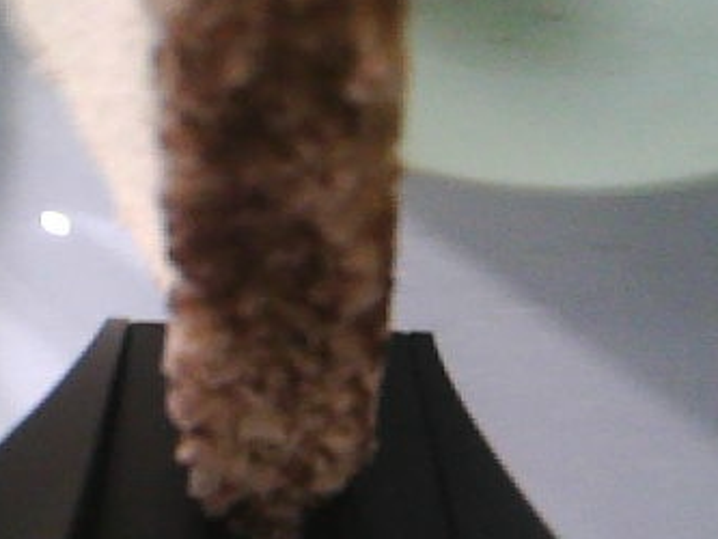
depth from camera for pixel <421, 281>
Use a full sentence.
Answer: Along the camera's viewing axis, pixel <421, 281> is 17.7 centimetres out.
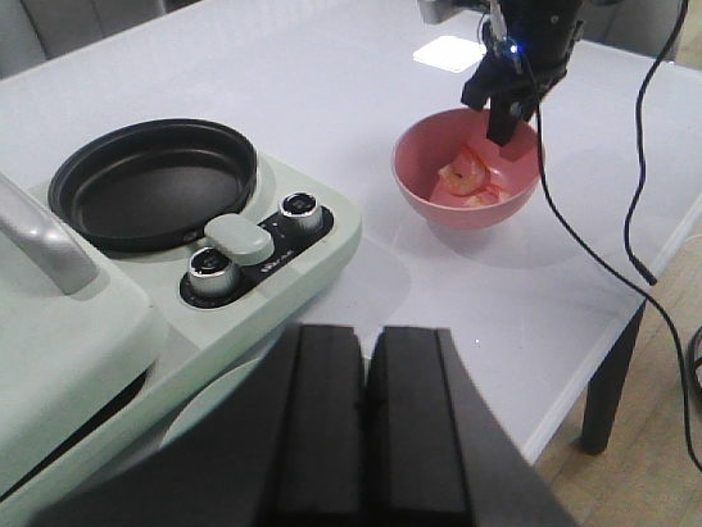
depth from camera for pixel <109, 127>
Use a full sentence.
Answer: Along the camera's viewing axis, pixel <109, 127> is 73.8 centimetres out.
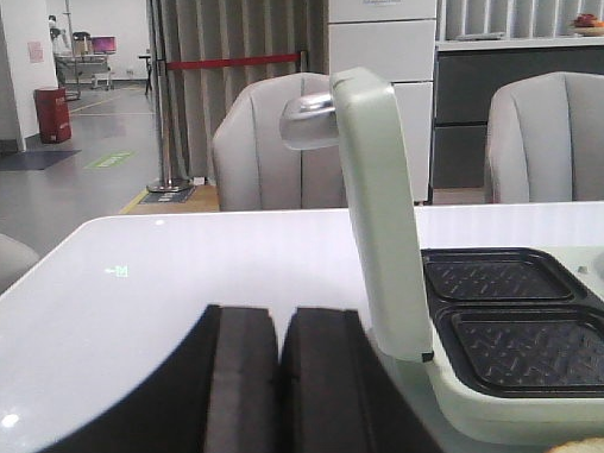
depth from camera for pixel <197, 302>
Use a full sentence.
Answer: Along the camera's viewing axis, pixel <197, 302> is 63.1 centimetres out.
